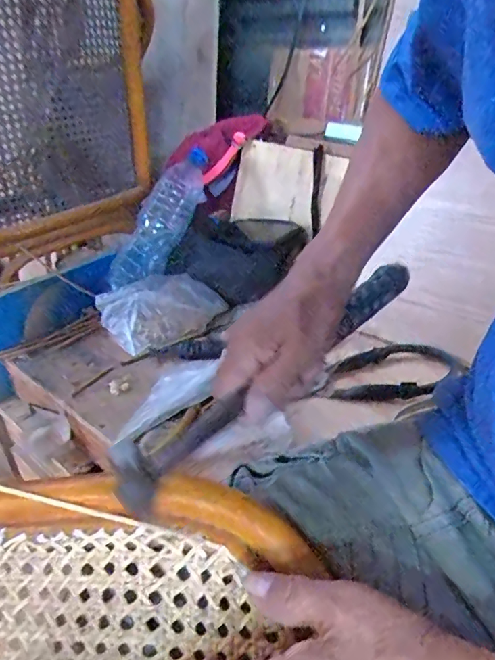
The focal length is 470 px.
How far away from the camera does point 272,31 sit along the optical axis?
91.0 centimetres

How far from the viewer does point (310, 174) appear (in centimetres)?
75.4

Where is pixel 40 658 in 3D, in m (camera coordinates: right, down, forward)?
(-0.118, 0.187, 0.266)

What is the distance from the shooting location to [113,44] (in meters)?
0.894

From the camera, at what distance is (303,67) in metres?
0.887

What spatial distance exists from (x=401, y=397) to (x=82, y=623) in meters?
0.394

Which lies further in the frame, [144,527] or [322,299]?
[322,299]

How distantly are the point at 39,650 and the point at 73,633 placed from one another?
21 mm

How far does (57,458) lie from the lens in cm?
57.3

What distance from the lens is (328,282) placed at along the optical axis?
31.9 centimetres

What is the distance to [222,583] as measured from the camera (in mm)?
269

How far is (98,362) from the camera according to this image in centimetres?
63.3

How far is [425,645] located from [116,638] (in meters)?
0.169

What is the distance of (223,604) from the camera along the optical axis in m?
0.265

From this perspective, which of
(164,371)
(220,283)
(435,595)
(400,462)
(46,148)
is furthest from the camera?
(46,148)

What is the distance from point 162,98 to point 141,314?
0.548 m

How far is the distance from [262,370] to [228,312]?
41.9cm

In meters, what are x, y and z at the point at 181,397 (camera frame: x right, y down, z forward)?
(-0.073, 0.075, 0.519)

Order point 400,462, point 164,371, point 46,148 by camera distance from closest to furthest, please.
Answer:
point 400,462
point 164,371
point 46,148

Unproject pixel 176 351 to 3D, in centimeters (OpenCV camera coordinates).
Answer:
(-9.8, 3.0, 64.4)

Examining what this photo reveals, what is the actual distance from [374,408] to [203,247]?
405 mm

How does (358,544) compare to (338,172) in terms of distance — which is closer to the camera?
(358,544)

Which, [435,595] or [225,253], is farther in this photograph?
[225,253]
